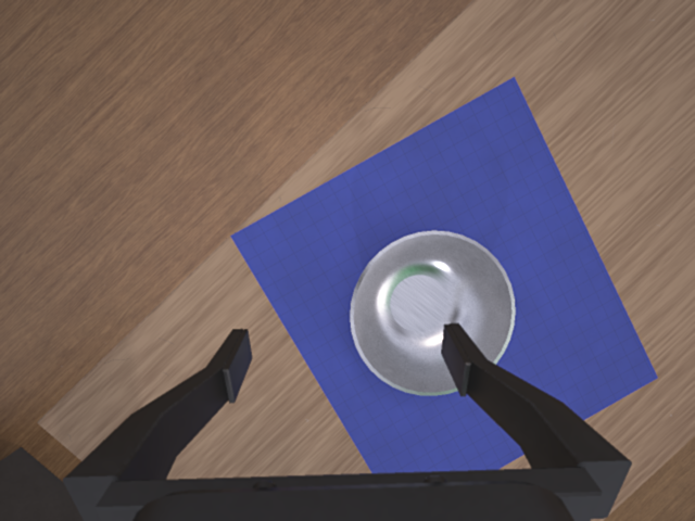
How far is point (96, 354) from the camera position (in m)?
1.084

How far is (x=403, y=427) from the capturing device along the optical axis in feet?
1.064

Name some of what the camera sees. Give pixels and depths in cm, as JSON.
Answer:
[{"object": "bowl", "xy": [425, 301], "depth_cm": 31.1}]

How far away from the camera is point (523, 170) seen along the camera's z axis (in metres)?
0.311

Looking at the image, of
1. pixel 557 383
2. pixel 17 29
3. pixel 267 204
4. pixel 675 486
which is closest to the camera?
pixel 267 204

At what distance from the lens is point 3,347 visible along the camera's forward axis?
1.066m

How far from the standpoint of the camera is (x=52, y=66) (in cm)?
100.8

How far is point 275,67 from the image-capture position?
1.044 meters

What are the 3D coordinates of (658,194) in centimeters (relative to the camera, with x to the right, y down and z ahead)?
(31.7, -6.7, 32.1)

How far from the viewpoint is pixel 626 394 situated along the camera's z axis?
1.098 feet

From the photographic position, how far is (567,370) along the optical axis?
32.9 cm

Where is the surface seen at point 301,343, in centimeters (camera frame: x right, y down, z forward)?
(-4.6, 8.2, 31.2)

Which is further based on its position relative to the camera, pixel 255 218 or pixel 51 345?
pixel 51 345

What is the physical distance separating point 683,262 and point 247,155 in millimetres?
1066

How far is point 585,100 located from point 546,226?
128 millimetres

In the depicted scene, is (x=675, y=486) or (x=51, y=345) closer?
(x=51, y=345)

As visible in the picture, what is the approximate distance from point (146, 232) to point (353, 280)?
1.024m
